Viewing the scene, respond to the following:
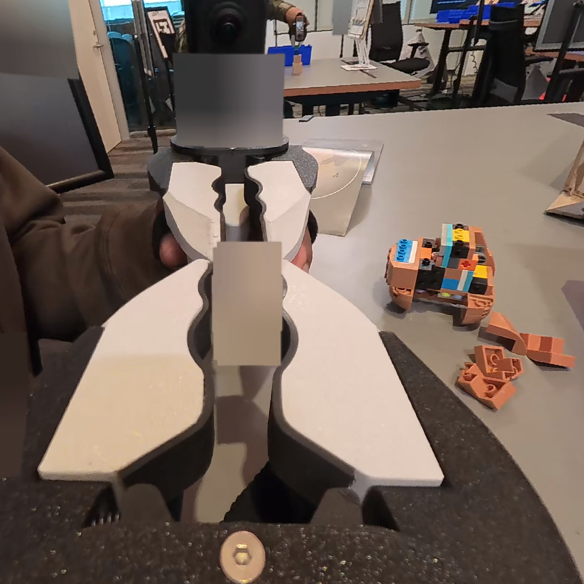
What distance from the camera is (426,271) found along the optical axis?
26.6 cm

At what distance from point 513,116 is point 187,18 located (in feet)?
2.491

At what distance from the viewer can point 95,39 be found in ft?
10.997

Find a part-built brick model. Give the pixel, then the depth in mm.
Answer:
[439,278], 267 mm

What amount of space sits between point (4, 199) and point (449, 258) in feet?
1.206

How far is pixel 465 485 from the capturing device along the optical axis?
0.067 m

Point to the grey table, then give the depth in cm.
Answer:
[582, 491], 18.8 cm

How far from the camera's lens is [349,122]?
2.545 feet

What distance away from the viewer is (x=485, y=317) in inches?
11.27

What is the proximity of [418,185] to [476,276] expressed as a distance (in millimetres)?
253

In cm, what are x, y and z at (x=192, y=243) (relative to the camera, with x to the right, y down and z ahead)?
(-4.1, -1.9, 15.0)

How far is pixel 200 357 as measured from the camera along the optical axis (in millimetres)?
103

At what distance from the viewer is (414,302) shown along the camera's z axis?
299mm

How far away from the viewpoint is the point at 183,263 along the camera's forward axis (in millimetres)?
197

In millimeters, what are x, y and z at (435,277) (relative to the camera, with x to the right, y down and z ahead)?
(91, -10, 268)
